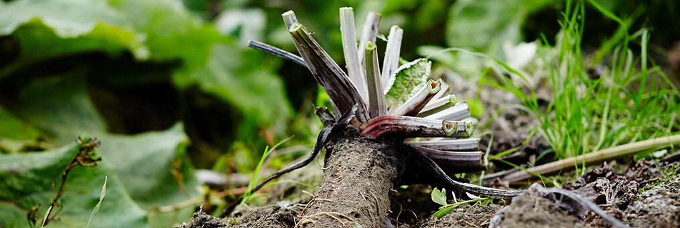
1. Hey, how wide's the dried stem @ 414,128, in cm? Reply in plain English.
About 1.3 centimetres across.
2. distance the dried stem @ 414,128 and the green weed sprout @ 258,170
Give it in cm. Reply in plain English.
~14.5 centimetres
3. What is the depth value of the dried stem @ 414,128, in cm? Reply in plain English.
Depth: 32.8 centimetres.
